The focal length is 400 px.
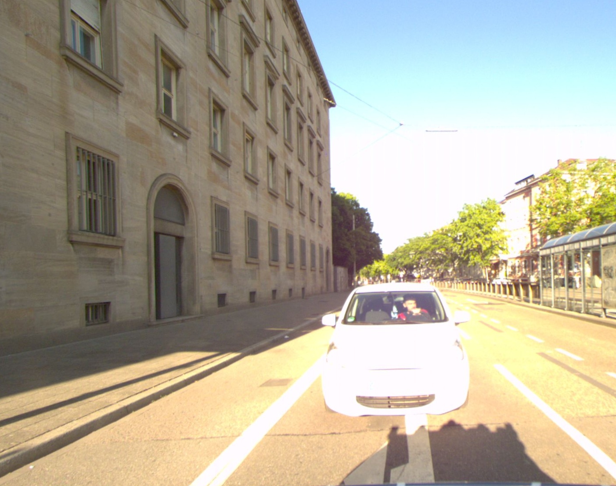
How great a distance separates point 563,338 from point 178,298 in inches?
492

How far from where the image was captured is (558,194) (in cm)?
3646

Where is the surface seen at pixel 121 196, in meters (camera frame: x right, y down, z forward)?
(-4.68, -1.15, 12.28)

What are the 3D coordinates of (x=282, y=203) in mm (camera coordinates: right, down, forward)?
(-1191, -2347, 26137)

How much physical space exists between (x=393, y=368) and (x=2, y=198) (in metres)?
8.44

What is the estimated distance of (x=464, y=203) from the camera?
6442cm

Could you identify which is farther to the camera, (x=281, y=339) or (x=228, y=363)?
(x=281, y=339)

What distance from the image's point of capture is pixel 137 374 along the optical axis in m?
7.65

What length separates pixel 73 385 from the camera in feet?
23.0

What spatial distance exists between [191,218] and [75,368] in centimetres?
798

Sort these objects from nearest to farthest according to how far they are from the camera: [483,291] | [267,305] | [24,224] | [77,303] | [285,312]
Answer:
1. [24,224]
2. [77,303]
3. [285,312]
4. [267,305]
5. [483,291]

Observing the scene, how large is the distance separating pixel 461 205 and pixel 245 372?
63.2 metres

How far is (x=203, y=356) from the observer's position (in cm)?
912

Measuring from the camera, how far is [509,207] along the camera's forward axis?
209 feet

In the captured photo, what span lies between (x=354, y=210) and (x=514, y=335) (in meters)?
55.0

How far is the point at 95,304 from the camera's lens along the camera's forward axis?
11028 millimetres

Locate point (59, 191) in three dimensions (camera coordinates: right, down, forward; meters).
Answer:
(-5.14, -1.04, 10.35)

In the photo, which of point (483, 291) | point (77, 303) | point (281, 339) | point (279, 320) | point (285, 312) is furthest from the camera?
point (483, 291)

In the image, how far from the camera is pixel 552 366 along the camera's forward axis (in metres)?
6.16

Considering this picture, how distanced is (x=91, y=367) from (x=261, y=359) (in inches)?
118

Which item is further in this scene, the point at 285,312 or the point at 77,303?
the point at 285,312

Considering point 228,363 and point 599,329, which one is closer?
point 228,363

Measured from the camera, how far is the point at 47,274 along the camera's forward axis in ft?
32.4
